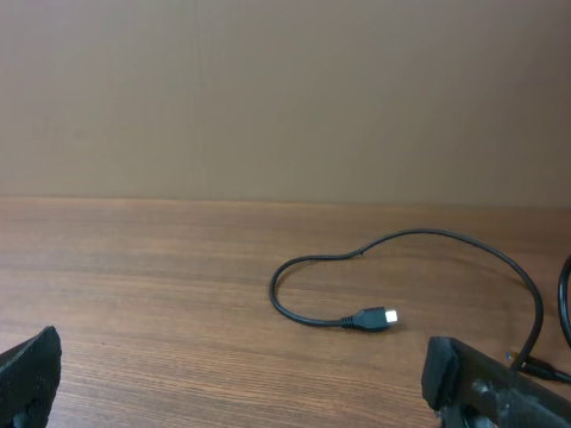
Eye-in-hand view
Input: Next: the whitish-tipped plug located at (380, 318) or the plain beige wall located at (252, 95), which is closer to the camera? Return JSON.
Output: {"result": "whitish-tipped plug"}
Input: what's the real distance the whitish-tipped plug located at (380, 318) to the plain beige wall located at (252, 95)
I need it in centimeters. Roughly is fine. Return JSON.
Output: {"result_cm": 37}
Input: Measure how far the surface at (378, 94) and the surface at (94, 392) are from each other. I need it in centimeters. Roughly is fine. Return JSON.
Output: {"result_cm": 49}
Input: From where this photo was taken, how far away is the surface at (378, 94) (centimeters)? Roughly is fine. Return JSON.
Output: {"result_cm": 55}
